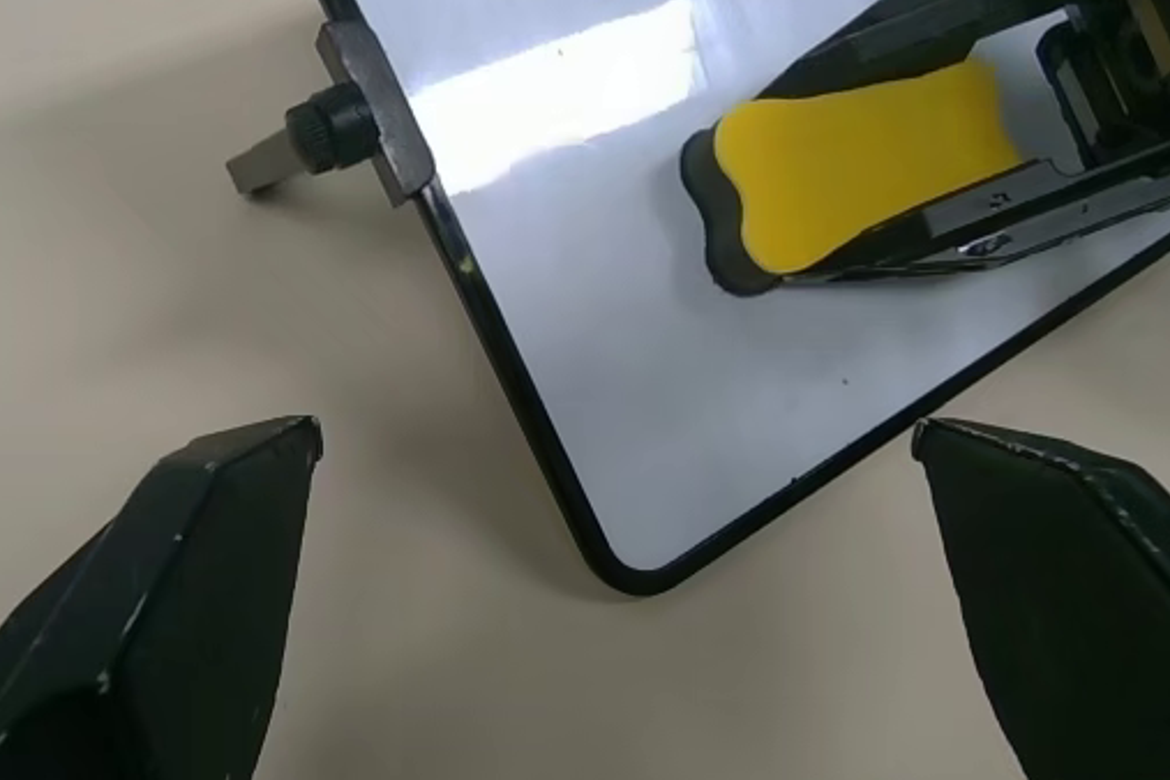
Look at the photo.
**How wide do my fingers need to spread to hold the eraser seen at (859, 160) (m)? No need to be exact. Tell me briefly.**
The real-world width of the eraser seen at (859, 160) is close to 0.03 meters.

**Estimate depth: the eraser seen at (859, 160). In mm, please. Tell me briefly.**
In this image, the depth of the eraser seen at (859, 160) is roughly 170 millimeters.

